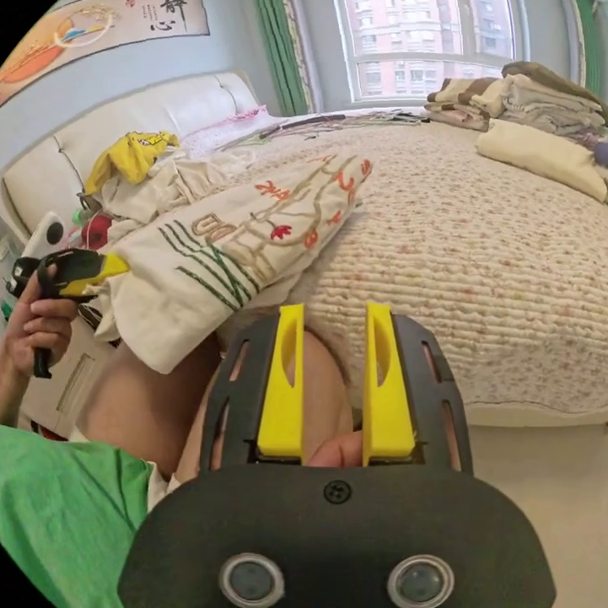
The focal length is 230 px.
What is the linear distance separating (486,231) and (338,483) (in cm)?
34.1

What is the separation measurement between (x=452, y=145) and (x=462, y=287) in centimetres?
65.1

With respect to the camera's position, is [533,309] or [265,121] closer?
[533,309]

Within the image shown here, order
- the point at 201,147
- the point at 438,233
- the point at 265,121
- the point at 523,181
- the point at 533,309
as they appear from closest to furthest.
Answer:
the point at 533,309
the point at 438,233
the point at 523,181
the point at 201,147
the point at 265,121

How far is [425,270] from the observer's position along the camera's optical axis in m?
0.244

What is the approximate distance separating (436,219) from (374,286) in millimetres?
152

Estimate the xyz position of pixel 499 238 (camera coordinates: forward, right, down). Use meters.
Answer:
(0.233, 0.252, -0.090)

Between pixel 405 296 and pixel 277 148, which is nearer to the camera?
pixel 405 296

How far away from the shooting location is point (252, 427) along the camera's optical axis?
2.54 inches

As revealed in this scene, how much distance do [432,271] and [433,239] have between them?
0.173 feet

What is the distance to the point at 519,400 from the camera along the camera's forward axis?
0.833 feet

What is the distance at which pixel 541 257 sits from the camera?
0.640ft

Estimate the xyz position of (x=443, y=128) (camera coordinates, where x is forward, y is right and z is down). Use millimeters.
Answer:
(739, 570, -773)

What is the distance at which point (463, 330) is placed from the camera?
0.731 ft

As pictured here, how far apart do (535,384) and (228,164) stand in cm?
100.2

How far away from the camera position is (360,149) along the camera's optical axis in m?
0.647

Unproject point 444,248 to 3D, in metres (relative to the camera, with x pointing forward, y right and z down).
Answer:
(0.250, 0.170, -0.070)

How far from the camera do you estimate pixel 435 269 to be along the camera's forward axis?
240mm

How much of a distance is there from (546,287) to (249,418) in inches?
12.51

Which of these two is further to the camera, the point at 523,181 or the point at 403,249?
the point at 523,181

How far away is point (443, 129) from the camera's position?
72.2cm

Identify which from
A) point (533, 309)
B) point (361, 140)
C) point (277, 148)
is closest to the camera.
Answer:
point (533, 309)

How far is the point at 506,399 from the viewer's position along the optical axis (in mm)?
261
